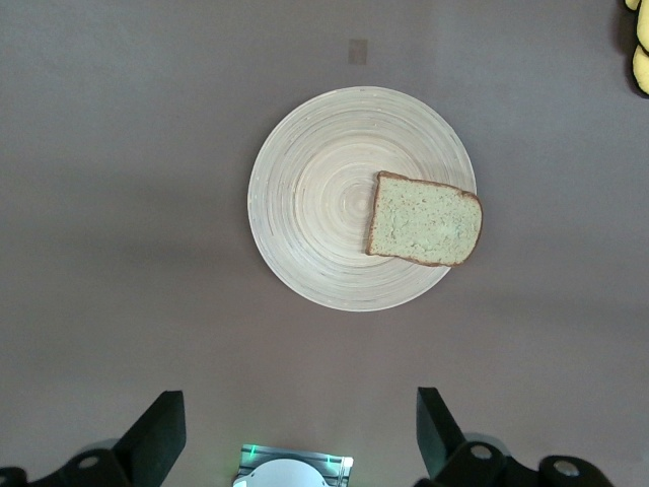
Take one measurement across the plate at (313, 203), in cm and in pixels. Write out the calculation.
True span ≈ 29.8 cm
Edges: (320, 304), (395, 91)
Span in the image = sqrt((395 - 320)^2 + (304 - 91)^2) = 226 px
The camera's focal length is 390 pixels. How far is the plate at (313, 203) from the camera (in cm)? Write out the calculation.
Distance = focal length * true span / span in the image = 390 * 29.8 / 226 = 51.4 cm
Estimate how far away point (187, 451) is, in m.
0.678
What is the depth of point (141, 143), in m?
0.531
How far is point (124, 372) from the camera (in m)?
0.632
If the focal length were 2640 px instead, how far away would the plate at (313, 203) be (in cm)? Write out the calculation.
Distance = focal length * true span / span in the image = 2640 * 29.8 / 226 = 348.1 cm
